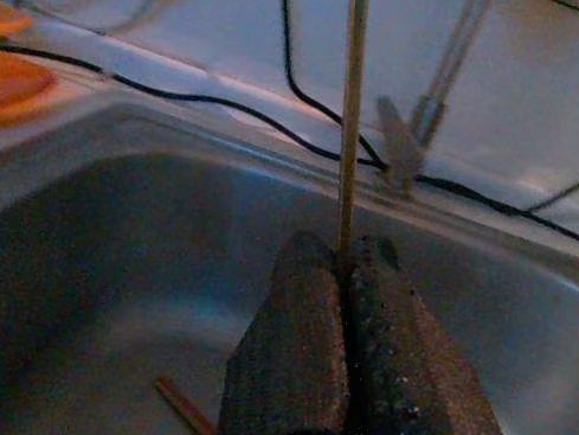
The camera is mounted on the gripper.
Which of the spot at <354, 302> and the spot at <302, 172> is the camera farther from? spot at <302, 172>
Give me the range from the camera to the spot at <489, 189>. Report lengths in centimetres. Digits only. 48.5
Measure the straight-line distance from the spot at <302, 172> to the spot at <210, 336>. Report lengths in centimetres. Digits only. 16.9
Camera-to-spot at <210, 336> range? Report lengths in centimetres. Digits only. 42.8
Looking at this photo, what's the depth of the spot at <92, 55>? Report lengths in centimetres. Digits only. 46.4
